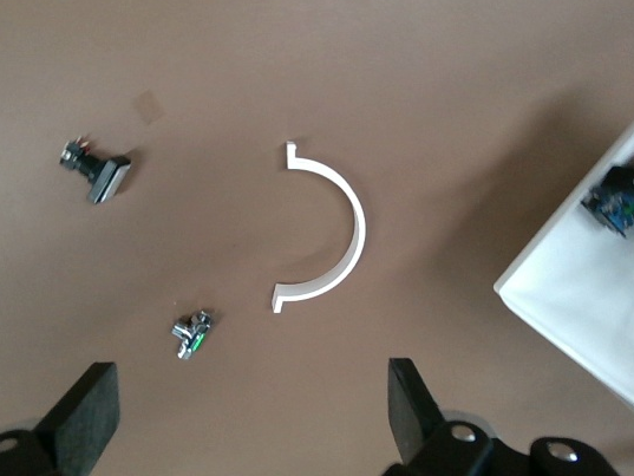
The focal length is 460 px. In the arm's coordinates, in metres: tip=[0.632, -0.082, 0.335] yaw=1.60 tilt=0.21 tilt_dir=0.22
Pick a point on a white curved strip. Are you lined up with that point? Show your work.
White curved strip: at (287, 292)
Spot straight below the gripper: (261, 163)
Error right in the image ≈ 0.025 m
Error up in the image ≈ -0.147 m
Image right, in the arm's axes = (cos(yaw), sin(yaw)) = (cos(1.60), sin(1.60)) = (-0.029, 1.000)
Image up, in the arm's axes = (-sin(yaw), cos(yaw)) = (-1.000, -0.029)
Move = error right * image right + error up * image up = 0.025 * (-0.029, 1.000) + (-0.147) * (-1.000, -0.029) = (0.146, 0.029) m
Target = tip + move = (0.632, -0.082) + (0.146, 0.029) = (0.778, -0.053) m
Length of the move = sqrt(0.146^2 + 0.029^2) = 0.149 m
Lined up (within 0.02 m)? 0.149 >= 0.02, so no
